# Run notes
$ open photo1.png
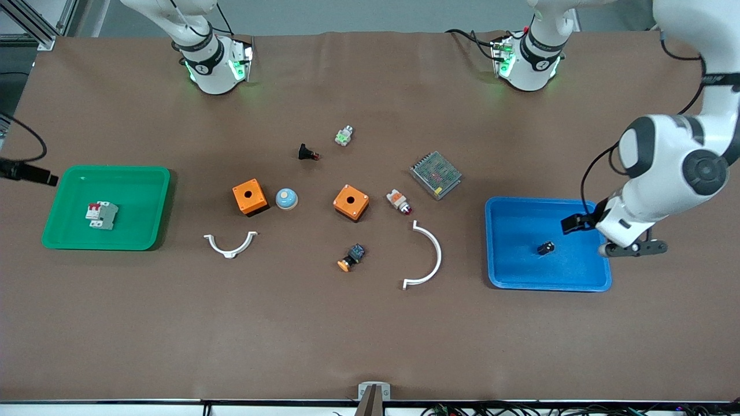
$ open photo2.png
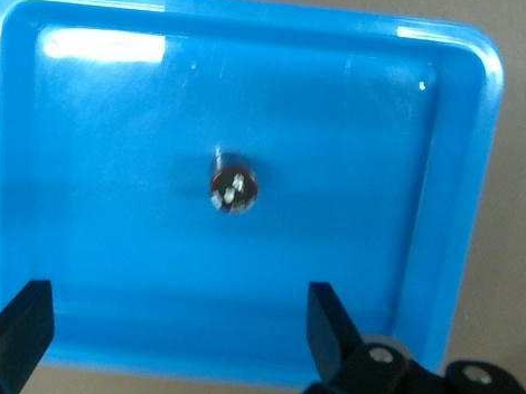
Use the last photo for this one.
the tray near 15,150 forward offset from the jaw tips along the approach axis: 14.0cm
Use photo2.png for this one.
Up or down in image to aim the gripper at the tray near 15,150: Up
